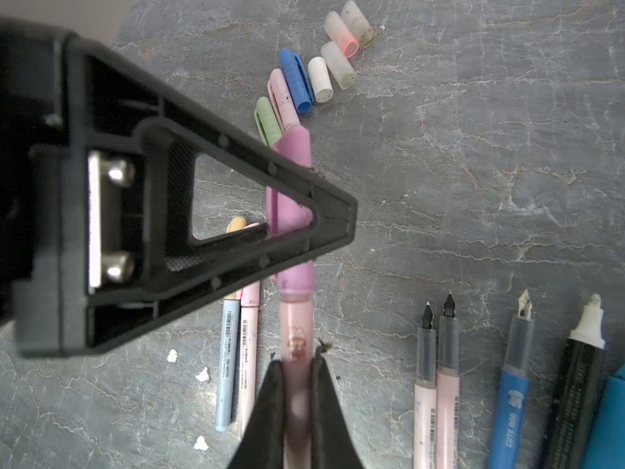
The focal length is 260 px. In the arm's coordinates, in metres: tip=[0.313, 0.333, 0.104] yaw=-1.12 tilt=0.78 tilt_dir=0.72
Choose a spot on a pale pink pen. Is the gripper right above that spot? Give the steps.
Pale pink pen: at (290, 217)
Going straight down, the gripper lands at: (294, 378)
Offset right in the picture ≈ 0.003 m
Offset up in the picture ≈ 0.050 m
Picture right, in the arm's axes = (cos(yaw), sin(yaw)) = (cos(-1.12), sin(-1.12)) = (0.436, -0.900)
Picture up, in the arm's axes = (-sin(yaw), cos(yaw)) = (0.900, 0.436)
Move = offset right * picture right + offset up * picture up = 0.003 * (0.436, -0.900) + 0.050 * (0.900, 0.436) = (0.046, 0.019) m
Target = tip + move = (0.313, 0.333) + (0.046, 0.019) = (0.359, 0.352) m
Length of the move = sqrt(0.046^2 + 0.019^2) = 0.050 m
Lined up (within 0.02 m)? 0.050 >= 0.02, so no
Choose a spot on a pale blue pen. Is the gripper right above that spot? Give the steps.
Pale blue pen: at (230, 313)
Going straight down, the gripper lands at: (294, 378)
Offset right in the picture ≈ -0.069 m
Offset up in the picture ≈ 0.020 m
Picture right, in the arm's axes = (cos(yaw), sin(yaw)) = (cos(-1.12), sin(-1.12)) = (0.436, -0.900)
Picture up, in the arm's axes = (-sin(yaw), cos(yaw)) = (0.900, 0.436)
Move = offset right * picture right + offset up * picture up = -0.069 * (0.436, -0.900) + 0.020 * (0.900, 0.436) = (-0.012, 0.071) m
Target = tip + move = (0.313, 0.333) + (-0.012, 0.071) = (0.301, 0.404) m
Length of the move = sqrt((-0.012)^2 + 0.071^2) = 0.072 m
Lined up (within 0.02 m)? 0.072 >= 0.02, so no
